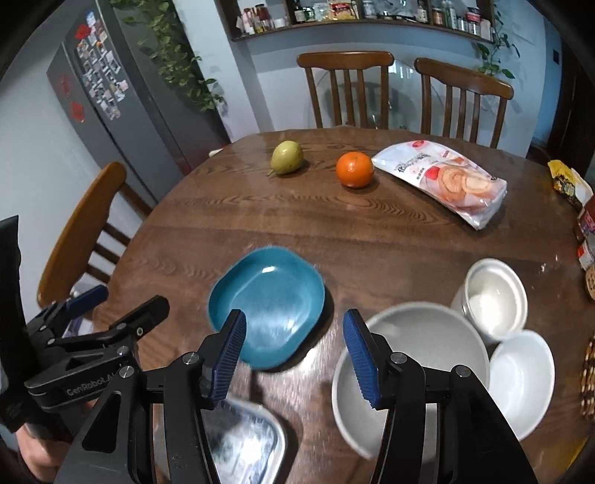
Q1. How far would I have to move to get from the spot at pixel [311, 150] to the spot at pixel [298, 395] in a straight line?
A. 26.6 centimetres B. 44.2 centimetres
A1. B

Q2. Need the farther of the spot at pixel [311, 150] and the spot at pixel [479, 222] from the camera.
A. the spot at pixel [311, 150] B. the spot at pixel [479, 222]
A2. A

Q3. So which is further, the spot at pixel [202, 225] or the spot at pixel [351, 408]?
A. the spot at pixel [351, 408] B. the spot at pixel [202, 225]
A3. B

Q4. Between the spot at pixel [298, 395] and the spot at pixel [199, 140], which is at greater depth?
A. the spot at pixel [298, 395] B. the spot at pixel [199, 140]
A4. B

